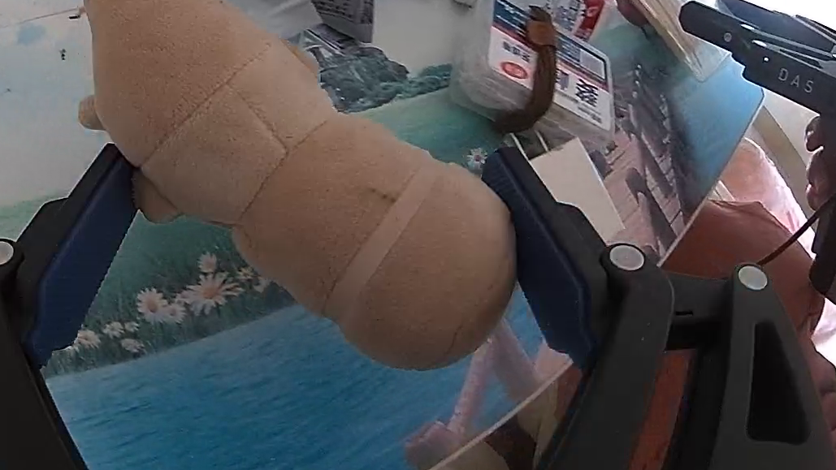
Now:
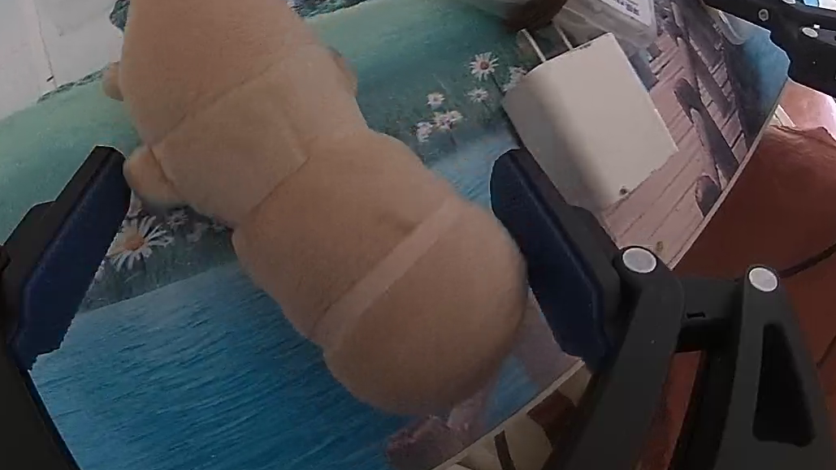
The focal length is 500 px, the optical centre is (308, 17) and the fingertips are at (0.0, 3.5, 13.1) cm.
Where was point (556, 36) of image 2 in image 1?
[535, 139]
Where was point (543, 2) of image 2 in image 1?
[527, 113]
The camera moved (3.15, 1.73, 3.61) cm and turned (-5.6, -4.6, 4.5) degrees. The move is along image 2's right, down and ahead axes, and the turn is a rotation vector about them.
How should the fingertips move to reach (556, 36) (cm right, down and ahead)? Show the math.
Match in image 1: (535, 139)
Lens distortion: too large to triangulate
Estimated depth ≈ 14.5 cm
Right of the camera ≈ 7.9 cm
Down from the camera ≈ 0.6 cm
Offset = (right, down, depth) - fingertips = (7.9, 0.6, 14.5) - (0.0, 3.5, 13.1) = (7.9, -2.9, 1.4) cm
Between the fingers? no
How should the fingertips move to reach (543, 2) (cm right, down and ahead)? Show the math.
Match in image 1: (527, 113)
Lens distortion: too large to triangulate
Estimated depth ≈ 13.9 cm
Right of the camera ≈ 7.1 cm
Down from the camera ≈ -0.4 cm
Offset = (right, down, depth) - fingertips = (7.1, -0.4, 13.9) - (0.0, 3.5, 13.1) = (7.1, -3.9, 0.8) cm
Between the fingers? no
